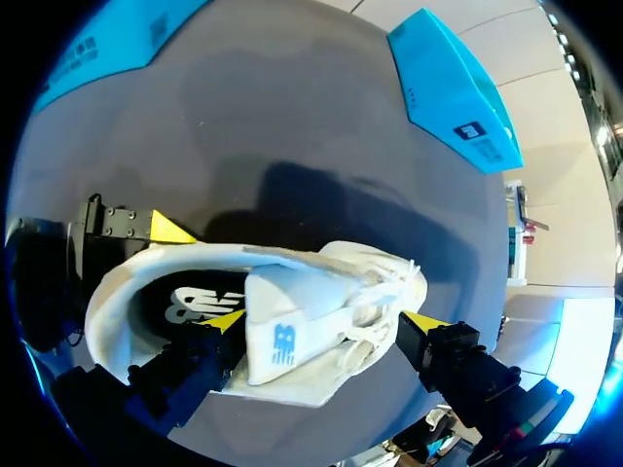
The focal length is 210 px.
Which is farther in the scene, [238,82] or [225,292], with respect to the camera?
[238,82]

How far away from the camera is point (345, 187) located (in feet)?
0.733

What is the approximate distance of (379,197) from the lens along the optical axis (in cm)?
24.6

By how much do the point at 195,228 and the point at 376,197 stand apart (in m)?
0.202

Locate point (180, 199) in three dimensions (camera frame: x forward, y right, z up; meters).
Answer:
(0.147, -0.129, 0.035)

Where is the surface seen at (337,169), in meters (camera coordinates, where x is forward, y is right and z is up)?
(0.219, 0.014, 0.078)

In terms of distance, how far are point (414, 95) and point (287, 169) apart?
0.271 m

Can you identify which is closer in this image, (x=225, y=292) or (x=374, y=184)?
(x=225, y=292)

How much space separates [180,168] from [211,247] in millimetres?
116

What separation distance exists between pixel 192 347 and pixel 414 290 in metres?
0.183

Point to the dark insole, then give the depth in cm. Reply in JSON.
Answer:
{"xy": [185, 302], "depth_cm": 11.2}

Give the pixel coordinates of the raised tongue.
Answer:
(281,341)

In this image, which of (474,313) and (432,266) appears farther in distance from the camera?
(474,313)

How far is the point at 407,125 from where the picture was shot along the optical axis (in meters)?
0.282

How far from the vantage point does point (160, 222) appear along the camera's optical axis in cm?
10.5

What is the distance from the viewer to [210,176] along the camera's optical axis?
160 millimetres

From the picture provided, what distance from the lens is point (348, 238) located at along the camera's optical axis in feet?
0.736

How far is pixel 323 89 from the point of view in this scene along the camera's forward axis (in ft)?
0.701

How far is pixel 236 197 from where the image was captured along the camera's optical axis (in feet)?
0.563
